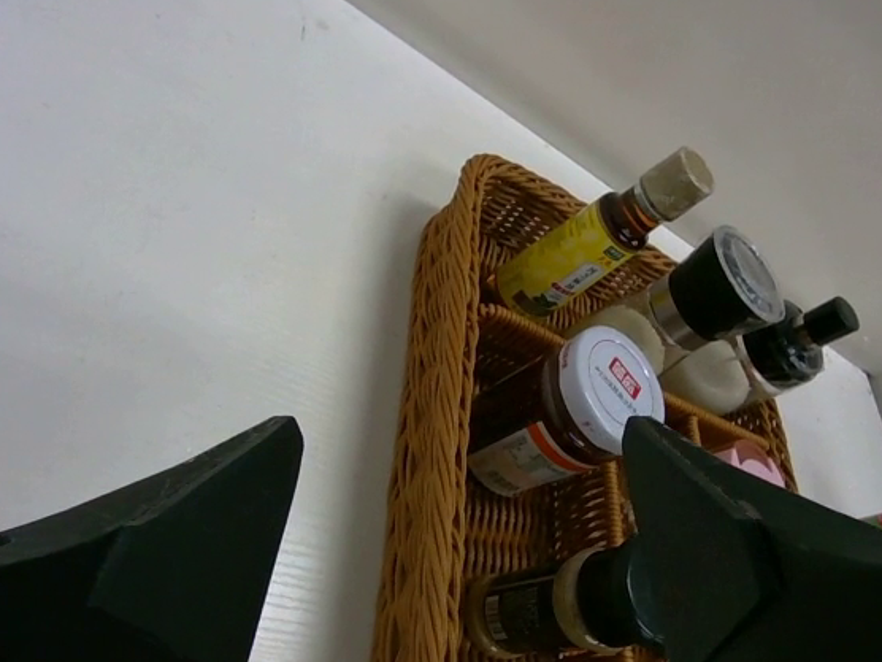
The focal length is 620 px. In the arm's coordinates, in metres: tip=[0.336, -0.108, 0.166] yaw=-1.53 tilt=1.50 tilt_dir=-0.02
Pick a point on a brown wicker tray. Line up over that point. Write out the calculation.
Brown wicker tray: at (452, 532)
Where the gripper would land: (237, 573)
Gap right in the picture ≈ 0.064 m
Gap up in the picture ≈ 0.013 m
Picture right, in the arm's axes = (cos(yaw), sin(yaw)) = (cos(-1.53), sin(-1.53)) = (0.041, -0.999)
Picture up, in the arm's axes = (-sin(yaw), cos(yaw)) = (0.999, 0.041)
Move = gap right × picture right + gap up × picture up = 0.064 × (0.041, -0.999) + 0.013 × (0.999, 0.041) = (0.016, -0.063) m
Target = tip + move = (0.336, -0.108) + (0.016, -0.063) = (0.352, -0.171) m
Distance to move = √(0.016² + (-0.063)²) = 0.065 m
Lined up to begin with (within 0.02 m)? 0.065 ≥ 0.02, so no
